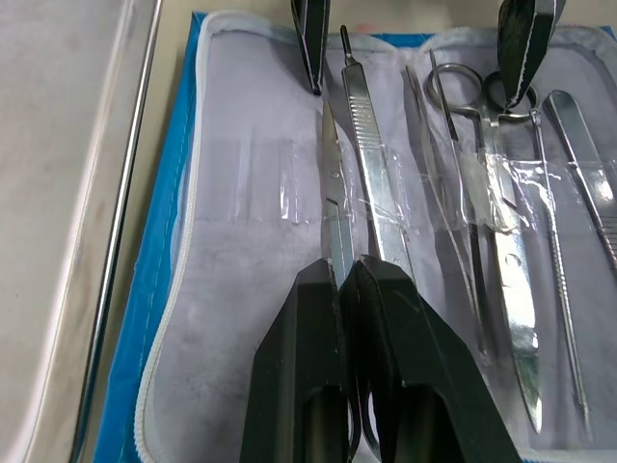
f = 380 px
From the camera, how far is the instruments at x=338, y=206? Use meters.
~0.121 m
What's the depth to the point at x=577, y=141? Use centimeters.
~13.8 cm
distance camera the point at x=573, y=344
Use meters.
~0.107 m
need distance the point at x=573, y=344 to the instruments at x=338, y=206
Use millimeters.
~79 mm
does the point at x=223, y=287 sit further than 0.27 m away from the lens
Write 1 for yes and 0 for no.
0
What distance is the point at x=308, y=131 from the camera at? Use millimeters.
~137 mm
